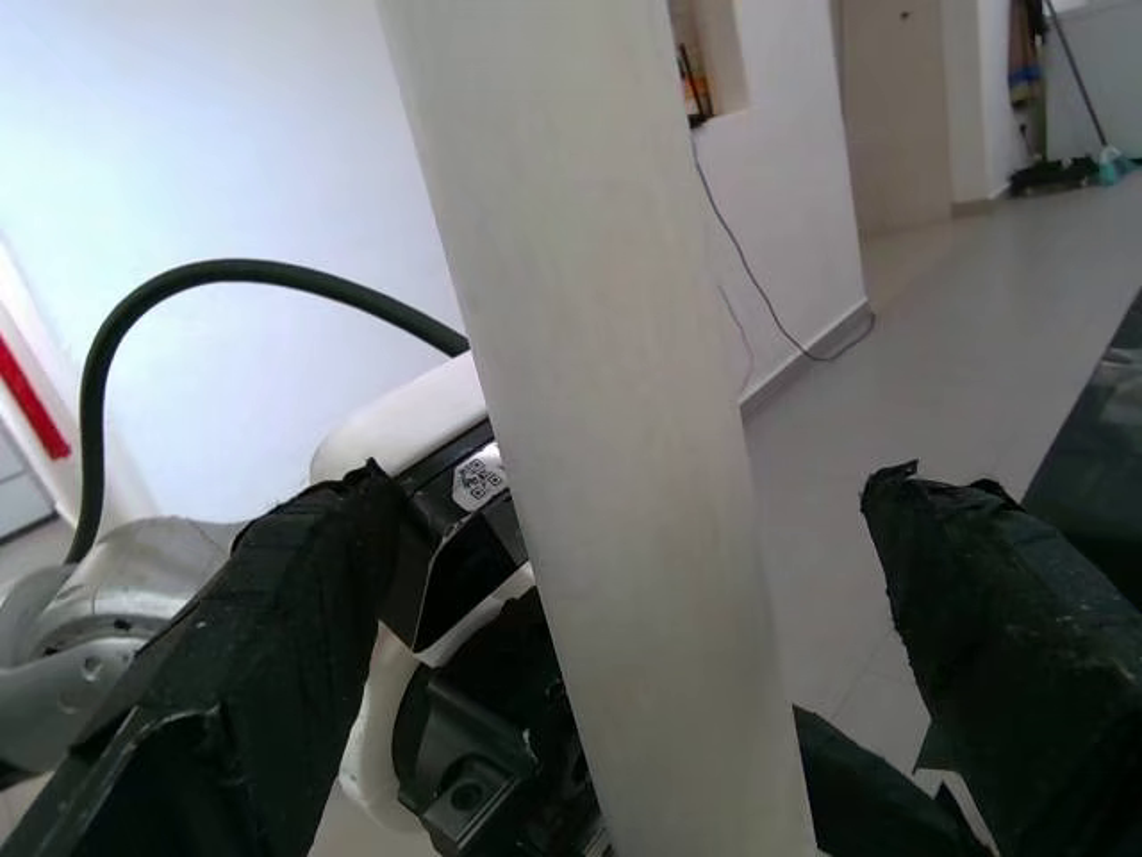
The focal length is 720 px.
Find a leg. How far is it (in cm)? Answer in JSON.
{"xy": [607, 409], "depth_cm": 7.7}
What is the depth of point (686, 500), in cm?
8.0
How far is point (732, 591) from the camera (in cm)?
8.6
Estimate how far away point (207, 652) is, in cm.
6.2
